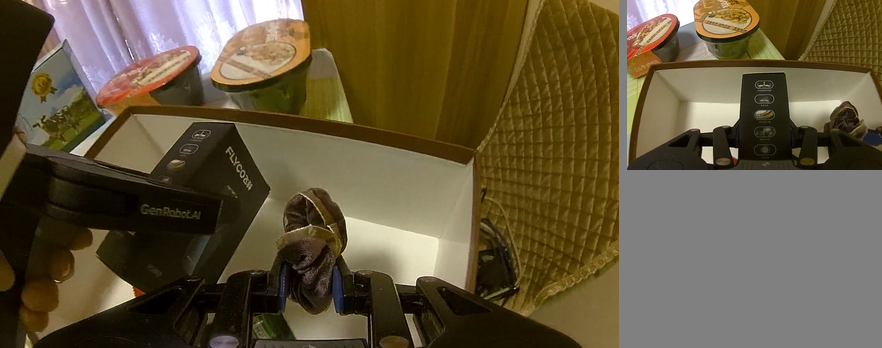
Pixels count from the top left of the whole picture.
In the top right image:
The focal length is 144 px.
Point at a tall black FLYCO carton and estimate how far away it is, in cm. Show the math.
Pixel: (765, 115)
Endpoints: (739, 116), (789, 116)
Apparent size = 789 - 739 = 50 px
Actual size ≈ 4.0 cm
Depth = focal length * actual size / apparent size = 144 * 4.0 / 50 = 11.5 cm
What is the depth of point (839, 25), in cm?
53.3
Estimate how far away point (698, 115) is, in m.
0.23
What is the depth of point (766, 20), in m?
0.54
